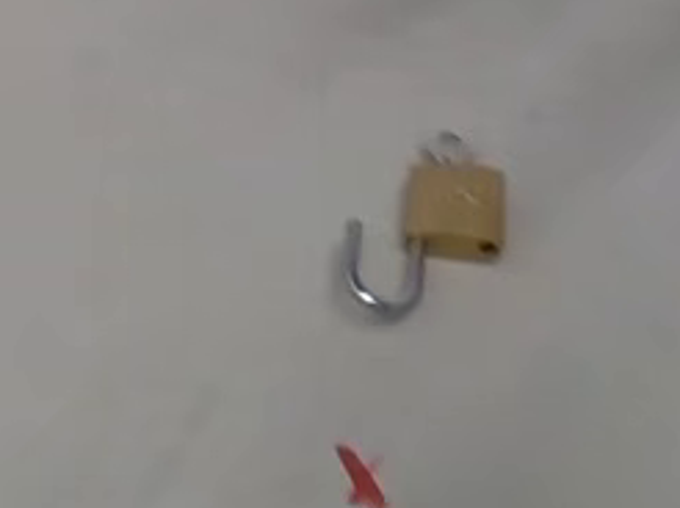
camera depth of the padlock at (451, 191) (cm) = 26.5
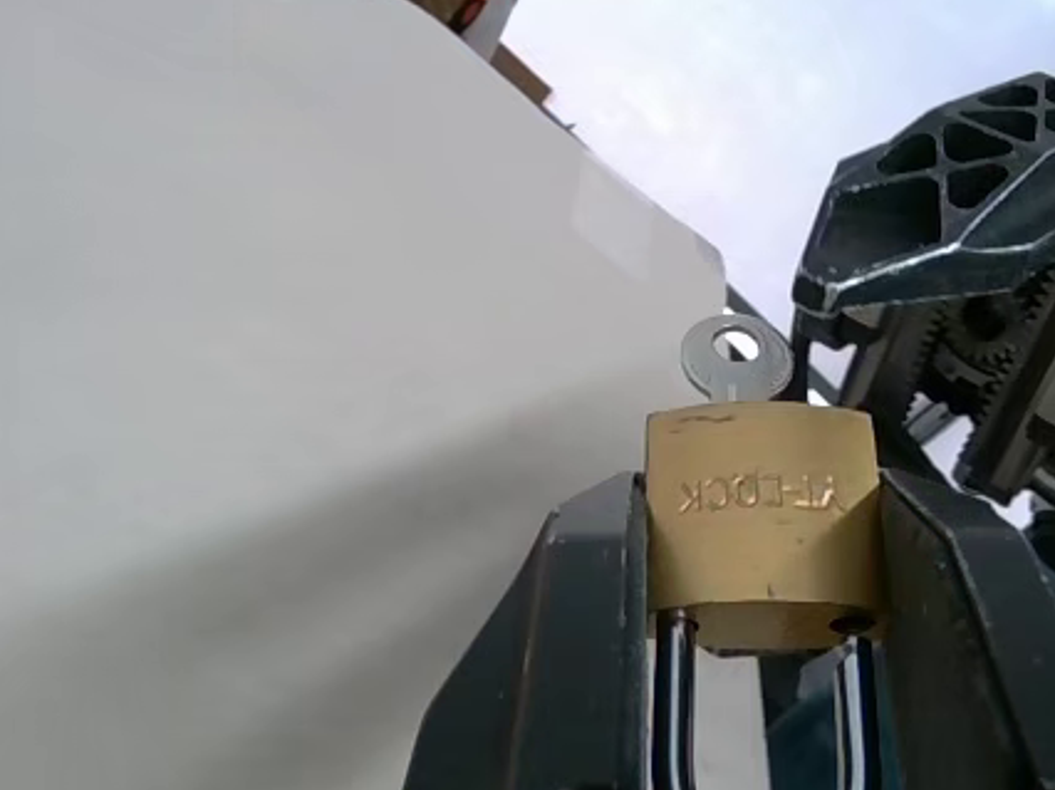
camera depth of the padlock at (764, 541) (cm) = 8.9
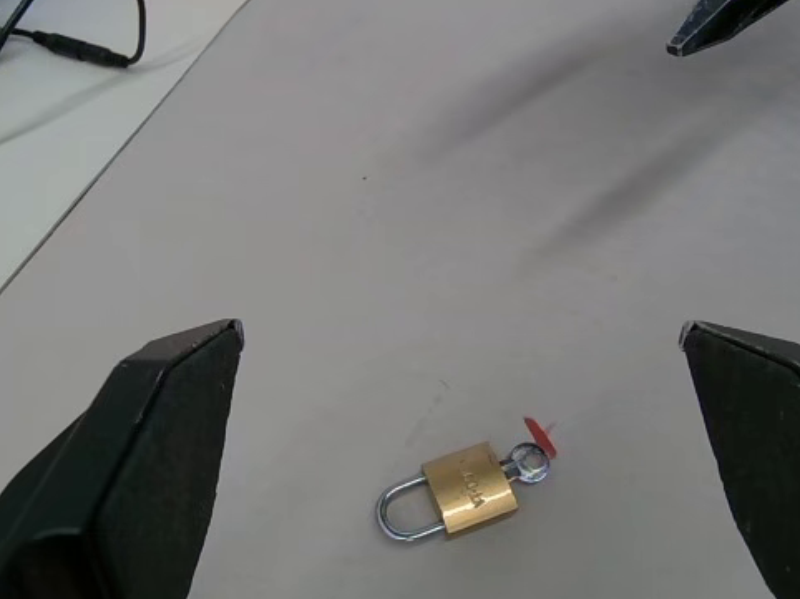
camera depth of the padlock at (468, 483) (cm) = 19.8
